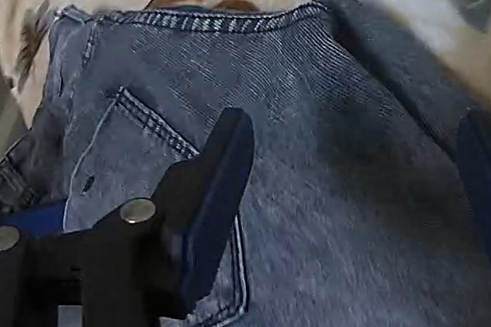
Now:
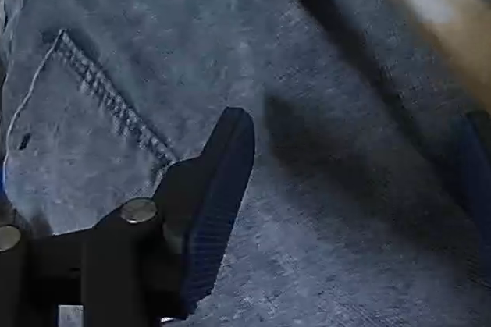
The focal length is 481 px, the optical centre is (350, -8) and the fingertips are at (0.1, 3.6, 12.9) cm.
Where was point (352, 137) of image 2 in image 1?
[380, 140]
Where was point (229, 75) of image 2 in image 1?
[279, 104]
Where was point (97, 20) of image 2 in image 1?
[157, 75]
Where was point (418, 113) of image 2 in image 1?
[432, 116]
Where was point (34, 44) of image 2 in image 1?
[96, 101]
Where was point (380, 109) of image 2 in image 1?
[402, 115]
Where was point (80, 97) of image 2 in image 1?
[142, 141]
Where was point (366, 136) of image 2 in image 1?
[391, 138]
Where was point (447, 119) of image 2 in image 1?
[455, 119]
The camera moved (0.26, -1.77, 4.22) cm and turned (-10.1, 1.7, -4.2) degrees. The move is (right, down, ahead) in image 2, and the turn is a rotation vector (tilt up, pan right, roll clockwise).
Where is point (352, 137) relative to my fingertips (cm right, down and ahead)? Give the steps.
Same point in image 1: (380, 140)
Lens distortion: small
Without the rotation = (380, 140) rotated by (10.1, -1.7, 4.2) degrees = (357, 52)
Parallax in y = 52 - 137 = -85 px
Pixels from centre = 52 - (-8) = 60 px
Depth = (focal length * move down - pixels from centre * move ahead) / parallax = (481 * (-1.77) - 60 * 4.22) / (-85) = (-851.37 - 253.2) / (-85) = -1104.57 / (-85) = 13.0 cm
Right of the camera = (x - centre x) * depth / focal length = (352 - 350) * 13.0 / 481 = 0.1 cm
Down from the camera = (y - centre y) * depth / focal length = (137 - (-8)) * 13.0 / 481 = 3.9 cm
Offset = (right, down, depth) - fingertips = (0.1, 3.9, 13.0) - (0.1, 3.6, 12.9) = (0.0, 0.3, 0.1) cm
Between the fingers? yes
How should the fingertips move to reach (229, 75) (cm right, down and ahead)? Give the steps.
Same point in image 1: (279, 104)
Lens distortion: small
Without the rotation = (279, 104) rotated by (10.1, -1.7, 4.2) degrees = (261, 12)
Parallax in y = 12 - 75 = -63 px
Pixels from centre = 12 - (-8) = 20 px
Depth = (focal length * move down - pixels from centre * move ahead) / parallax = (481 * (-1.77) - 20 * 4.22) / (-63) = (-851.37 - 84.4) / (-63) = -935.77 / (-63) = 14.9 cm
Right of the camera = (x - centre x) * depth / focal length = (229 - 350) * 14.9 / 481 = -3.7 cm
Down from the camera = (y - centre y) * depth / focal length = (75 - (-8)) * 14.9 / 481 = 2.6 cm
Offset = (right, down, depth) - fingertips = (-3.7, 2.6, 14.9) - (0.1, 3.6, 12.9) = (-3.8, -1.0, 2.0) cm
Between the fingers? no
